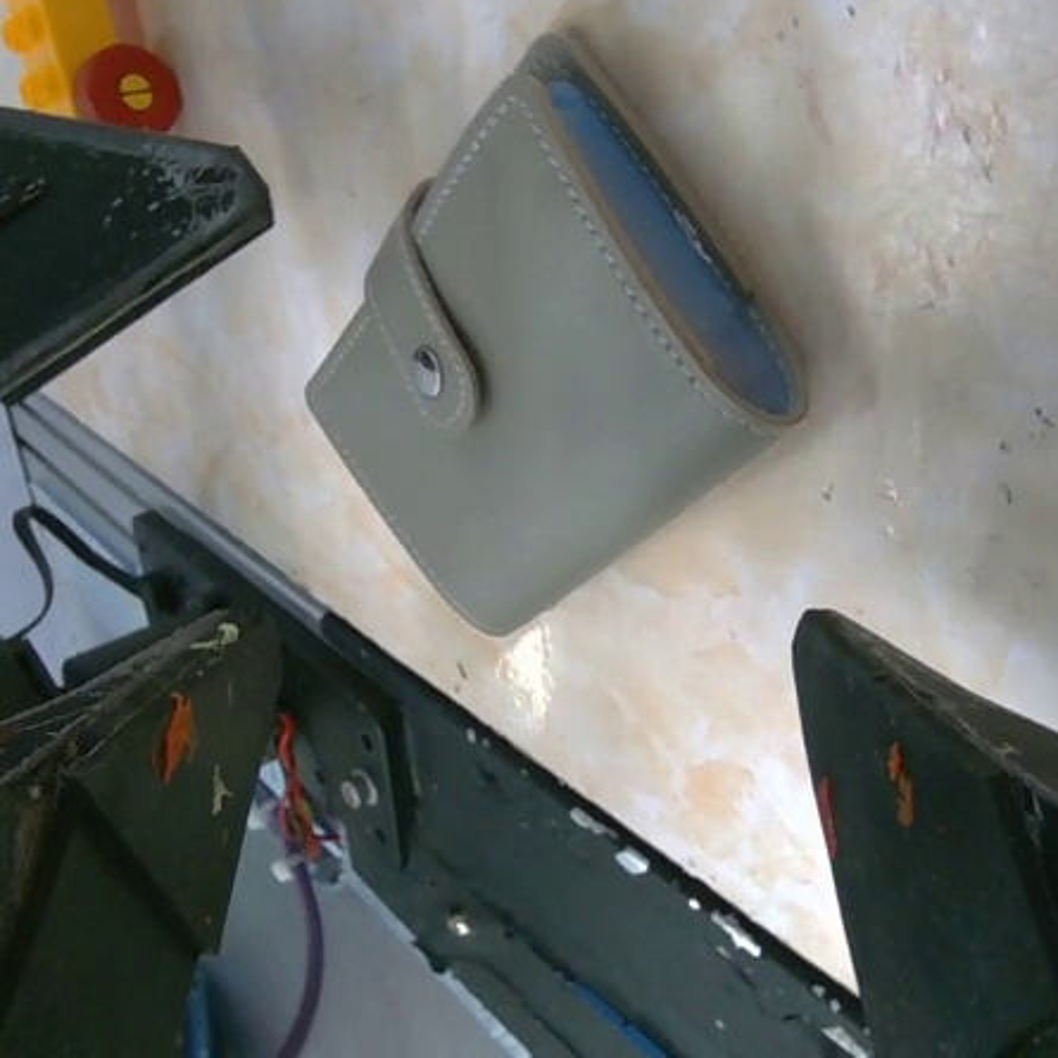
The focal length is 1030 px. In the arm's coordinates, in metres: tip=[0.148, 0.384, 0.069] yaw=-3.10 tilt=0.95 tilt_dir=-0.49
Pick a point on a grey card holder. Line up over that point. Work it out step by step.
Grey card holder: pixel (555, 381)
Spot straight below the gripper: (771, 523)
Error right in the image: about -0.029 m
Error up in the image: about 0.025 m
Image right, in the arm's axes = (cos(yaw), sin(yaw)) = (cos(-3.10), sin(-3.10)) = (-0.999, -0.042)
Image up, in the arm's axes = (-sin(yaw), cos(yaw)) = (0.042, -0.999)
Move = error right * image right + error up * image up = -0.029 * (-0.999, -0.042) + 0.025 * (0.042, -0.999) = (0.030, -0.024) m
Goal = tip + move = (0.148, 0.384) + (0.030, -0.024) = (0.178, 0.360) m
Distance to move = sqrt(0.030^2 + (-0.024)^2) = 0.038 m
Lined up already (within 0.02 m)? 0.038 >= 0.02, so no
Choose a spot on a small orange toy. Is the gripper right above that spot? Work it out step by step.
Small orange toy: pixel (93, 77)
Spot straight below the gripper: (771, 523)
Error right in the image: about -0.220 m
Error up in the image: about 0.064 m
Image right, in the arm's axes = (cos(yaw), sin(yaw)) = (cos(-3.10), sin(-3.10)) = (-0.999, -0.042)
Image up, in the arm's axes = (-sin(yaw), cos(yaw)) = (0.042, -0.999)
Move = error right * image right + error up * image up = -0.220 * (-0.999, -0.042) + 0.064 * (0.042, -0.999) = (0.222, -0.055) m
Goal = tip + move = (0.148, 0.384) + (0.222, -0.055) = (0.370, 0.329) m
Distance to move = sqrt(0.222^2 + (-0.055)^2) = 0.229 m
Lined up (within 0.02 m)? 0.229 >= 0.02, so no
